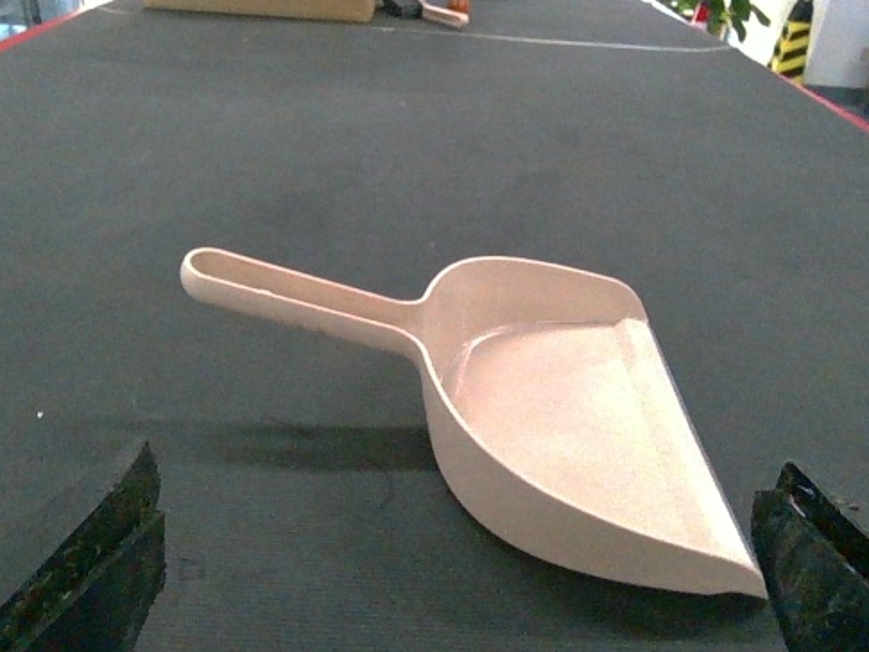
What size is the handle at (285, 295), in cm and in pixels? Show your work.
True size: about 12.2 cm
Edges: (181, 268), (406, 327)
Apparent size = sqrt((406 - 181)^2 + (327 - 268)^2) = 233 px
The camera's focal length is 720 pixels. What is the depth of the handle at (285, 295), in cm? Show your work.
Depth = focal length * true size / apparent size = 720 * 12.2 / 233 = 37.7 cm
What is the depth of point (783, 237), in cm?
66.2
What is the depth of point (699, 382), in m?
0.456
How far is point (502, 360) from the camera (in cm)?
45.9
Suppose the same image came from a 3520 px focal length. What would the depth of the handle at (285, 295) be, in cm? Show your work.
Depth = focal length * true size / apparent size = 3520 * 12.2 / 233 = 184.3 cm
